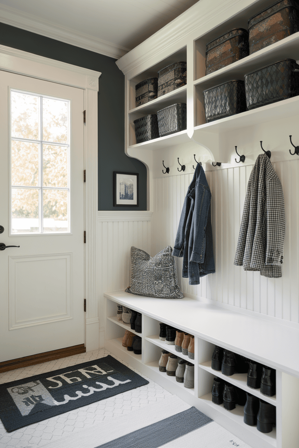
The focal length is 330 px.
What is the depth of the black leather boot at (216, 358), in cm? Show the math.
Opposite edges: (218, 346), (215, 370)
True span parallel to the image plane ≈ 13.2 cm
Span in pixels = √((218 − 215)² + (370 − 346)²) = 24 px
Distance = focal length × true span / span in pixels = 330 × 13.2 / 24 = 181.5 cm
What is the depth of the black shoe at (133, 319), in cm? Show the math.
Opposite edges: (134, 311), (131, 329)
True span parallel to the image plane ≈ 14.3 cm
Span in pixels = √((134 − 131)² + (329 − 311)²) = 18 px
Distance = focal length × true span / span in pixels = 330 × 14.3 / 18 = 262.2 cm
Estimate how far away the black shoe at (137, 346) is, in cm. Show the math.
Opposite edges: (136, 335), (136, 354)
True span parallel to the image plane ≈ 14.1 cm
Span in pixels = 354 − 335 = 19 px
Distance = focal length × true span / span in pixels = 330 × 14.1 / 19 = 244.9 cm
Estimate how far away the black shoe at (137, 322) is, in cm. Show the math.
Opposite edges: (138, 312), (138, 332)
True span parallel to the image plane ≈ 14.8 cm
Span in pixels = 332 − 312 = 20 px
Distance = focal length × true span / span in pixels = 330 × 14.8 / 20 = 244.2 cm
